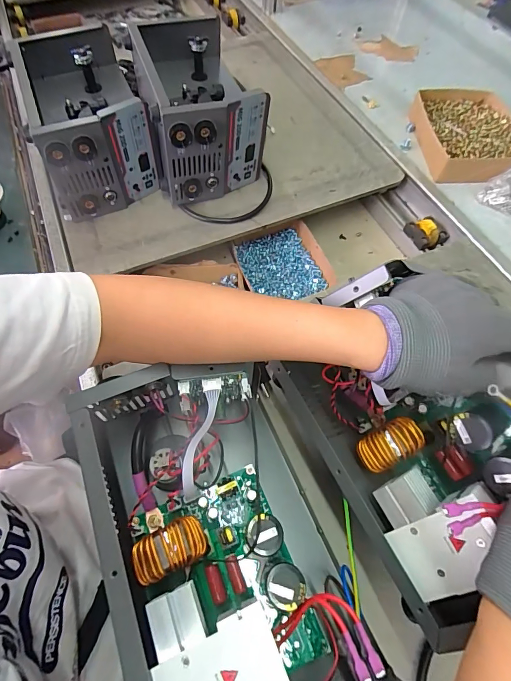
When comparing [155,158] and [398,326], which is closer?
[398,326]

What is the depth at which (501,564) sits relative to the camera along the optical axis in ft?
0.765

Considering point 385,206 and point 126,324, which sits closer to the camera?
point 126,324

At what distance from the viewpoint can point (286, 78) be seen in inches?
32.74

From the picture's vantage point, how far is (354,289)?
33.3 cm

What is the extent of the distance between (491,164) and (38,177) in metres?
0.803

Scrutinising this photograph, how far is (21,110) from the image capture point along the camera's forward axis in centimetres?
74.6

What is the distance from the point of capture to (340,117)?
29.46 inches

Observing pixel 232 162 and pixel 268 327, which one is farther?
pixel 232 162

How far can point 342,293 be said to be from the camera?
0.338 meters

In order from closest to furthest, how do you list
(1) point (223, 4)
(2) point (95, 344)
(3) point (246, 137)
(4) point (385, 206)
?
1. (2) point (95, 344)
2. (3) point (246, 137)
3. (4) point (385, 206)
4. (1) point (223, 4)

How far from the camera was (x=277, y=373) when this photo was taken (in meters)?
0.392

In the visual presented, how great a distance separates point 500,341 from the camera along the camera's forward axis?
0.277m

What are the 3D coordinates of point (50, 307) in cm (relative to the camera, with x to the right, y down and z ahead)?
(-15.3, -2.6, 26.8)

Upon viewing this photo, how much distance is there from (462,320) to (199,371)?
0.211m

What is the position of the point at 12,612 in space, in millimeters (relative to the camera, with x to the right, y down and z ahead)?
(-187, 207, 283)

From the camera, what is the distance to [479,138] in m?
0.685

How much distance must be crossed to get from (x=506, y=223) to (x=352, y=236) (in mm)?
250

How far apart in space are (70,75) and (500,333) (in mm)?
775

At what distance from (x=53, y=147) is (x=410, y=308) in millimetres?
506

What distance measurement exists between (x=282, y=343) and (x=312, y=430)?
117mm

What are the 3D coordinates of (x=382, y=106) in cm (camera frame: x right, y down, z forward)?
(27.2, -50.7, 79.4)

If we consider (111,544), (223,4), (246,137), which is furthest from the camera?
(223,4)
